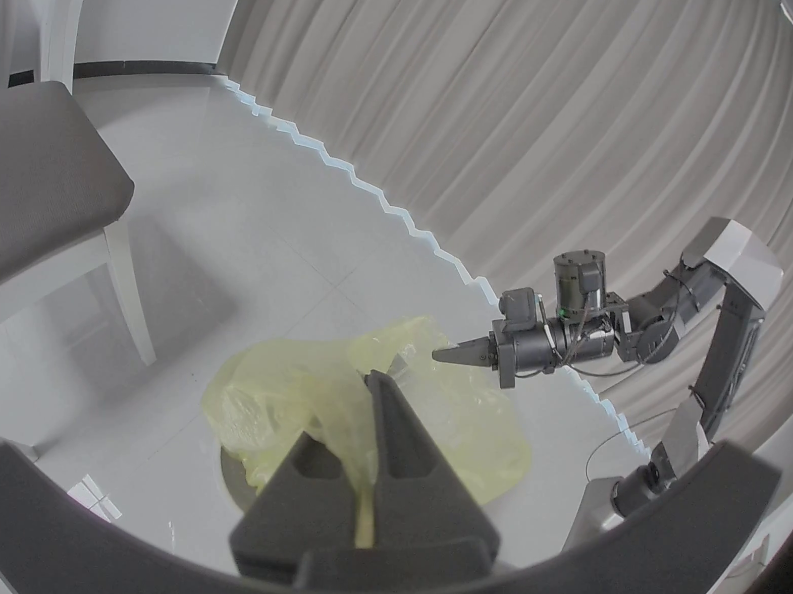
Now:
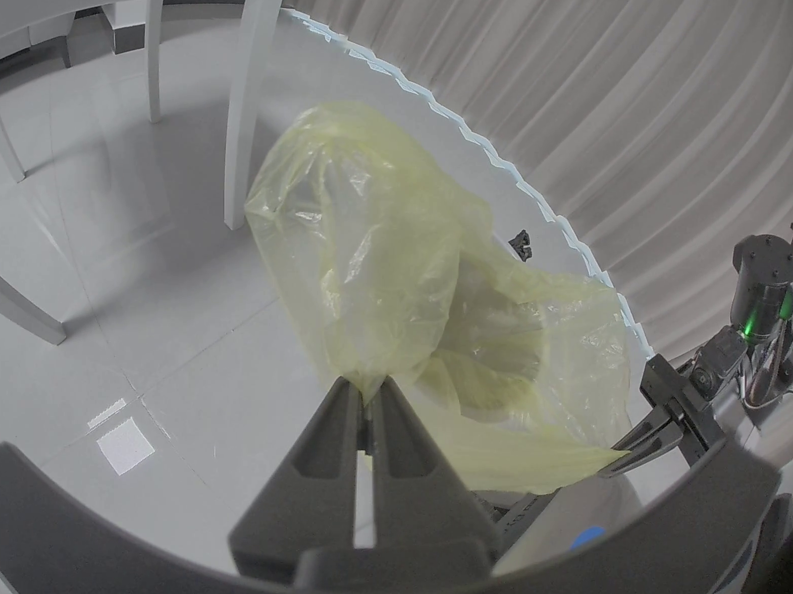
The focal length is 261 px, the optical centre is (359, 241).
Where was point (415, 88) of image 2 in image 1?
[336, 163]
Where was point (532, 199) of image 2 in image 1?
[450, 264]
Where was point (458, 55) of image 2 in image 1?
[375, 131]
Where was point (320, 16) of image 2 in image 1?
[248, 87]
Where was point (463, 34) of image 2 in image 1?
[380, 110]
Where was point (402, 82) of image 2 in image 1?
[324, 158]
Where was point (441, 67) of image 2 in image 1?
[361, 143]
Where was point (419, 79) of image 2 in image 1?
[341, 154]
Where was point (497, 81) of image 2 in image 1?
[411, 156]
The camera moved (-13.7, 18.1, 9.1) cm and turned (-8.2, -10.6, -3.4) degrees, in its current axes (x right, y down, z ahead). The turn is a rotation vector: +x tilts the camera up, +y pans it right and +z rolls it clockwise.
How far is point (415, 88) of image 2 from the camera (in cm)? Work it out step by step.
In image 1: (336, 163)
Lens distortion: too large to triangulate
Depth: about 128.1 cm
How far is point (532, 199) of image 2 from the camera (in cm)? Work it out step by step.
In image 1: (450, 264)
Lens distortion: too large to triangulate
Depth: about 113.9 cm
